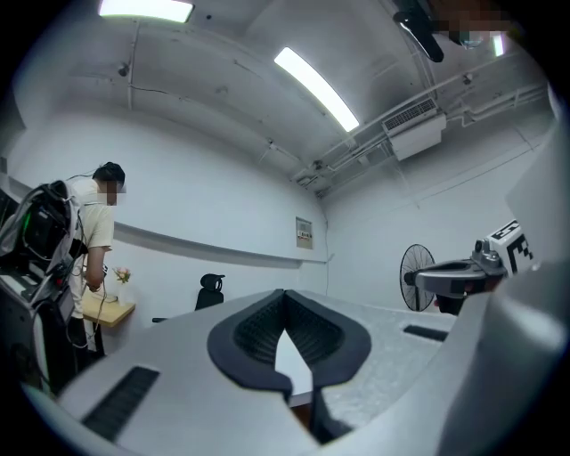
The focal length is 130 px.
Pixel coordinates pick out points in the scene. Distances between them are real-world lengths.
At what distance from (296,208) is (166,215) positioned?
2.00 meters

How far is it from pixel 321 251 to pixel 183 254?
2.28 meters

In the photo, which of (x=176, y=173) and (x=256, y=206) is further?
(x=256, y=206)

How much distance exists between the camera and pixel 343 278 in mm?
2267

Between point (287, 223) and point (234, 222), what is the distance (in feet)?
2.93

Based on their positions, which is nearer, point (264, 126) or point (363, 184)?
point (264, 126)

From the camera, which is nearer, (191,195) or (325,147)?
(191,195)

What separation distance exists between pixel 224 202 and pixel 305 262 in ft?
5.31

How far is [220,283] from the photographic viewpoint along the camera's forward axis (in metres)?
1.16

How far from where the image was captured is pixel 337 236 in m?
2.62

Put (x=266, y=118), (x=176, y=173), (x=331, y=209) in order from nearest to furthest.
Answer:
(x=176, y=173), (x=266, y=118), (x=331, y=209)

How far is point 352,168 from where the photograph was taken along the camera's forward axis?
2625 mm

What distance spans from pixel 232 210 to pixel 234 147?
115.6 centimetres

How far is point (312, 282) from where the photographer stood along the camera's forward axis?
2.25 meters

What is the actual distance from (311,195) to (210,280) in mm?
2536

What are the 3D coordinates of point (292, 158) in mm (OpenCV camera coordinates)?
(135, -1124, 2110)

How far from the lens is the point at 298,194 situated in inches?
105.11

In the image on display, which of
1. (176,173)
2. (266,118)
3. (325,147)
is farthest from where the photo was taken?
(325,147)

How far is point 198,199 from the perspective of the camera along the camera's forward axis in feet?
4.68

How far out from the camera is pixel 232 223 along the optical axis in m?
1.63

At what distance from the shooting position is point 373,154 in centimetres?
227.4

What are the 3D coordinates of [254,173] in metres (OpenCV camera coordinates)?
(-0.495, -0.866, 2.089)

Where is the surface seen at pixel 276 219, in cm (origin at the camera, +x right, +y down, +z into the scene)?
(-12.6, -10.1, 210.8)
